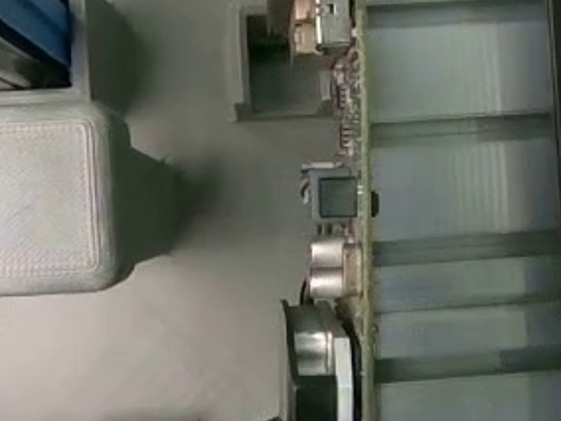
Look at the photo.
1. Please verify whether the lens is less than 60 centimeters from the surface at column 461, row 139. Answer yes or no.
Yes.
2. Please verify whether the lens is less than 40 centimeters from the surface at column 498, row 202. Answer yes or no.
Yes.
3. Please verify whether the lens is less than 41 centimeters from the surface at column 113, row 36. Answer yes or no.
Yes.
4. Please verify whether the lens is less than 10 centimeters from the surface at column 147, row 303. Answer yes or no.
No.
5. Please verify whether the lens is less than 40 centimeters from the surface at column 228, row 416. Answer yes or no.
Yes.
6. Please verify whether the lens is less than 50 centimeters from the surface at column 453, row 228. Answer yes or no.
Yes.
